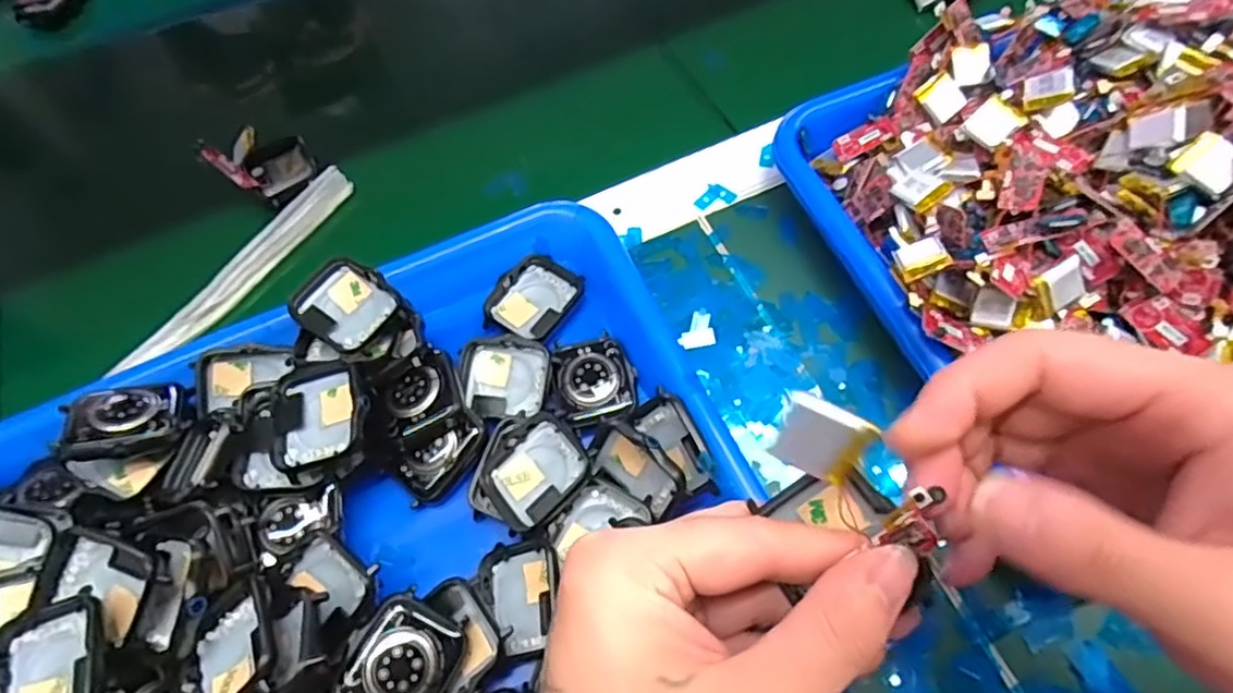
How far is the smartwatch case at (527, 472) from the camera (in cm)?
28.0
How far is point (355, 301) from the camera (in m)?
0.299
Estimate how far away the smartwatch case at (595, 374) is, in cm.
30.7
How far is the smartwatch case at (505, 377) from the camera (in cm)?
30.9
